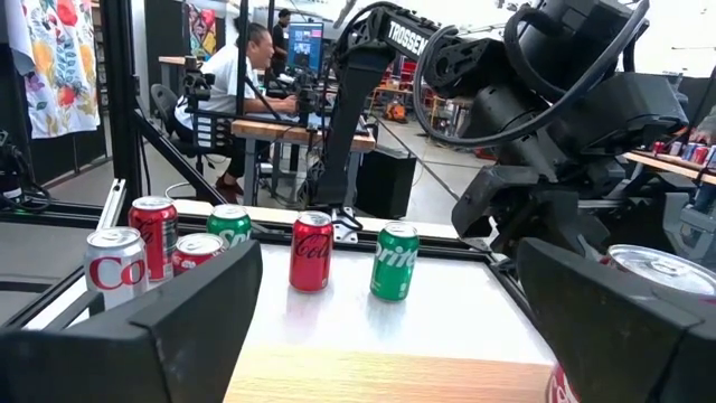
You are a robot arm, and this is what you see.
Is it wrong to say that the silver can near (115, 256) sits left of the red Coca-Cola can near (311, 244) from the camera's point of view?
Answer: no
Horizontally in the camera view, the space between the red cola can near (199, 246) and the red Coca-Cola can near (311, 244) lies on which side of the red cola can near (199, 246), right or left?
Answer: right
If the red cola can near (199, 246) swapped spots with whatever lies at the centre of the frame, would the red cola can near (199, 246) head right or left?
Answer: right
